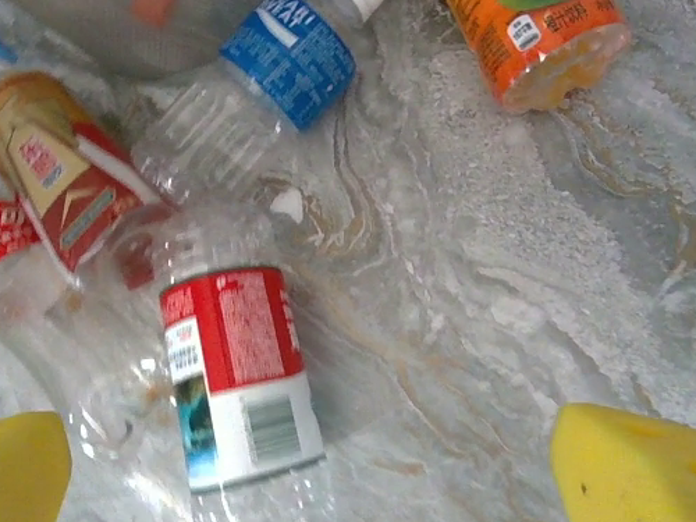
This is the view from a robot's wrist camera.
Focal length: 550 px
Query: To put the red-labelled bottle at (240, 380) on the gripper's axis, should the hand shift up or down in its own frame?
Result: Down
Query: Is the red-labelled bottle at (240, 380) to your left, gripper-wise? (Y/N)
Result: Y
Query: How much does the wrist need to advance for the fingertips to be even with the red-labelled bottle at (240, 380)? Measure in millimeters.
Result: About 112 millimeters
